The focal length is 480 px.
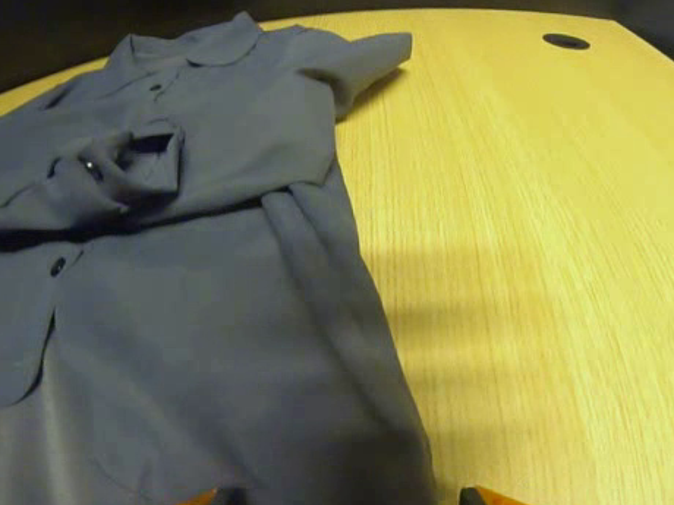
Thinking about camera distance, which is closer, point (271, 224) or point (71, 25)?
point (271, 224)

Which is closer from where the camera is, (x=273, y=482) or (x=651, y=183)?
(x=273, y=482)

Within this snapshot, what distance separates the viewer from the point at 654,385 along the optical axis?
0.165 m

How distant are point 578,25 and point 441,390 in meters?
0.572

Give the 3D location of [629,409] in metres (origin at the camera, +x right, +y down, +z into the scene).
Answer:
(0.124, 0.071, 0.160)

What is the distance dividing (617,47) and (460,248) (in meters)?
0.428

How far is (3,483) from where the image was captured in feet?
0.504

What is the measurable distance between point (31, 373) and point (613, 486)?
280mm

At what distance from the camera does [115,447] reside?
0.169 m

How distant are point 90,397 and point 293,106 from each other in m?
0.219

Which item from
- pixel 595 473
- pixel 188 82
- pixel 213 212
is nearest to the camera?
pixel 595 473

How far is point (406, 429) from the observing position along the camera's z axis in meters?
0.168

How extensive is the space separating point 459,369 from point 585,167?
7.31 inches

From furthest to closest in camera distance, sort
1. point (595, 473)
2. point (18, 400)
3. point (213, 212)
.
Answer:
point (213, 212) > point (18, 400) > point (595, 473)

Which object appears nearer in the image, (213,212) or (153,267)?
(153,267)

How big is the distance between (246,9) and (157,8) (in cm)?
12.2

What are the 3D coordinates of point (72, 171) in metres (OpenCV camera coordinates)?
(-0.148, -0.055, 0.232)

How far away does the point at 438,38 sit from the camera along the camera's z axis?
1.499 feet

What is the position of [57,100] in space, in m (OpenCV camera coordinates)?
(-0.344, -0.227, 0.484)

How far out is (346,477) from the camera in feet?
0.508

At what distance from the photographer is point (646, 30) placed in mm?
489

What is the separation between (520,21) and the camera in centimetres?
49.3

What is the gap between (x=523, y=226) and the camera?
0.802ft
